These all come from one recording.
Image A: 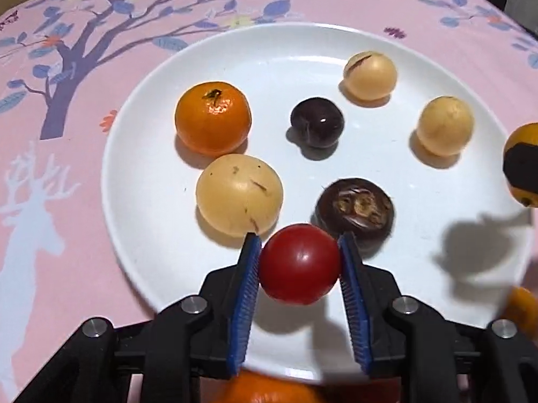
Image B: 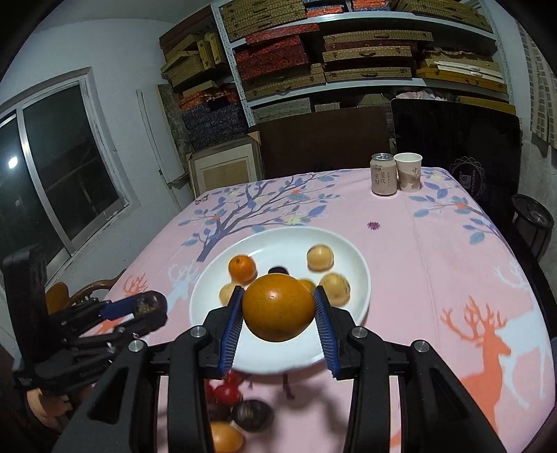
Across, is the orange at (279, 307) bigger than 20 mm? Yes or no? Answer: Yes.
